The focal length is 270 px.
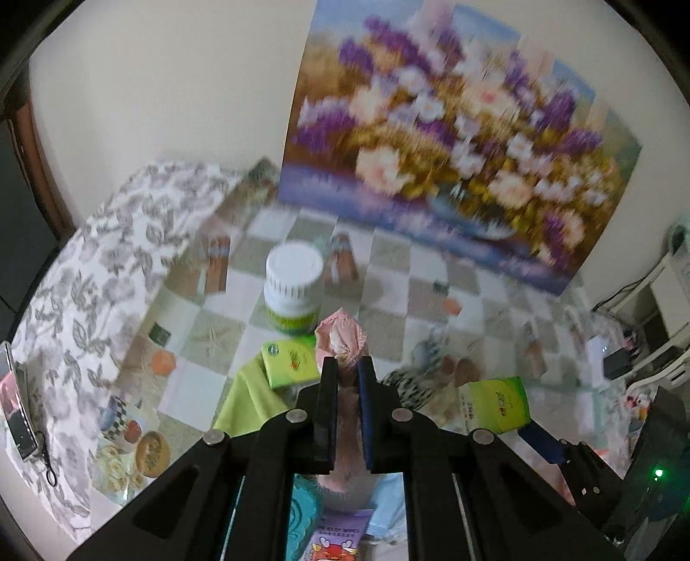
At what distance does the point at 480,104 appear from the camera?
25.5cm

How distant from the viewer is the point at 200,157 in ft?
1.476

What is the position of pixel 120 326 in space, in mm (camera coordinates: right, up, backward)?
(-289, -38, -250)

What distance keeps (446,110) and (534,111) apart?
141 mm

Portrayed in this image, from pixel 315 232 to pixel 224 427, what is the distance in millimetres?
292

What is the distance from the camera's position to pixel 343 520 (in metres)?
0.180

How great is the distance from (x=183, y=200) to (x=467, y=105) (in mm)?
477

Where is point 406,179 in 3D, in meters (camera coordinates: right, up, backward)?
(0.092, 0.173, -0.356)

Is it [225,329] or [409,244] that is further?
[409,244]

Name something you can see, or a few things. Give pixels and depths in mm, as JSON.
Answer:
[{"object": "pink soft cloth", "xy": [341, 341], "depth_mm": 143}, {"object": "white pill bottle", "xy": [293, 294], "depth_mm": 221}, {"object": "flower painting", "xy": [453, 143], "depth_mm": 305}, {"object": "lime cloth", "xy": [250, 401], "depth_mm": 236}]

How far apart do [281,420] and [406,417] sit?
0.130ft

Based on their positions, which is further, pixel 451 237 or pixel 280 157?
pixel 280 157

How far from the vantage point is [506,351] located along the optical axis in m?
0.332

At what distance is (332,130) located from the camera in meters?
0.324

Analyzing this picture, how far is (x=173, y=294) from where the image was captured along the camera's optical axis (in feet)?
0.895

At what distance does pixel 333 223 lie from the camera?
0.407 m

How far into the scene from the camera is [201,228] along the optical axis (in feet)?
1.047

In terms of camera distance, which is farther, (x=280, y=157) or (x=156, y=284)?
(x=280, y=157)
